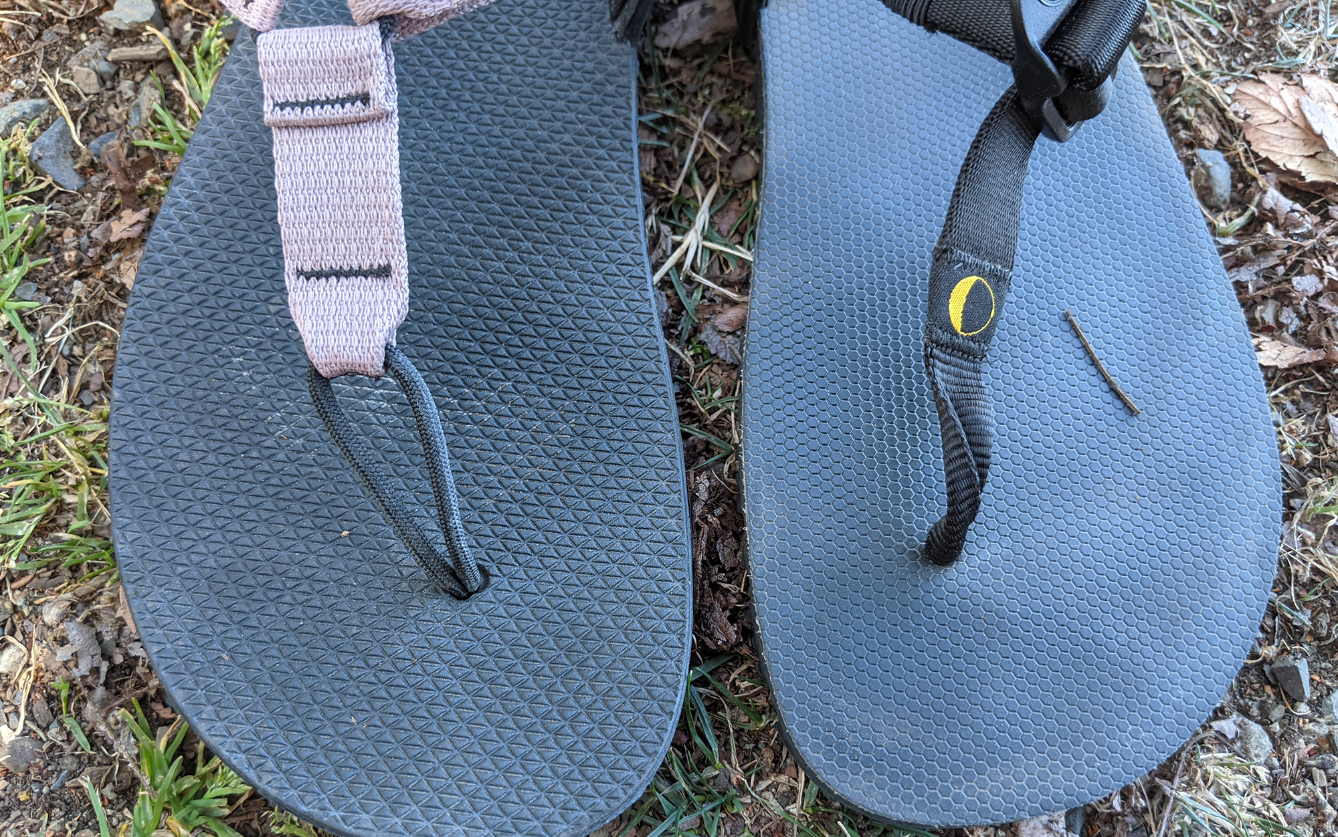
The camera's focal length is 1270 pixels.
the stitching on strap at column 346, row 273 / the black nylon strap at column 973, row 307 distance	11.8 cm.
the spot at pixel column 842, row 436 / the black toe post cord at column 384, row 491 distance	9.3 cm.
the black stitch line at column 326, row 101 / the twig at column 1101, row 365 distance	16.6 cm.
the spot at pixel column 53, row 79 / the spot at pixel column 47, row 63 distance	0.5 cm.
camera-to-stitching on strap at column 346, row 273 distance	22.9 cm.
